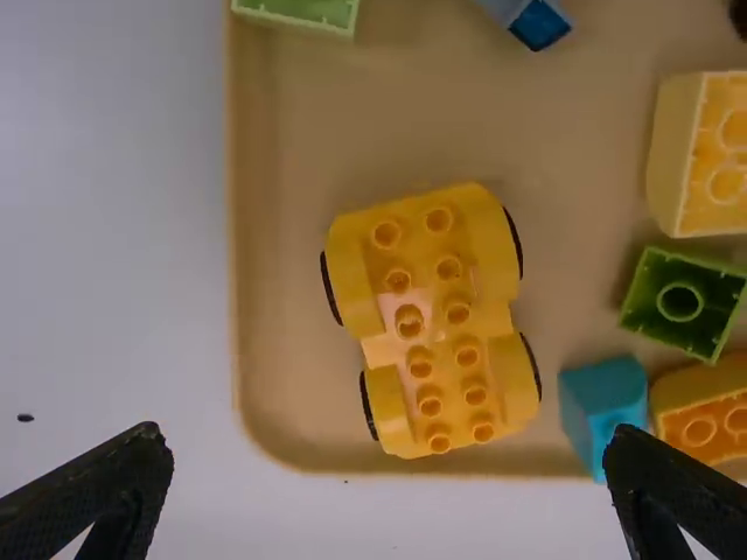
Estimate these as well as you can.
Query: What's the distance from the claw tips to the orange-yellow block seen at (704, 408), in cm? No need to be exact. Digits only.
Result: 14
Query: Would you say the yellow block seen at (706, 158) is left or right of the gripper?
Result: right
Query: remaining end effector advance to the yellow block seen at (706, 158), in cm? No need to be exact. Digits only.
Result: 7
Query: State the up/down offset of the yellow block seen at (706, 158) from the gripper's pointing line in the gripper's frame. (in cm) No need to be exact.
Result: up by 5
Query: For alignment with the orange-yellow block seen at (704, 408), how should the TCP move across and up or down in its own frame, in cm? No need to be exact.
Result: right by 12 / down by 5
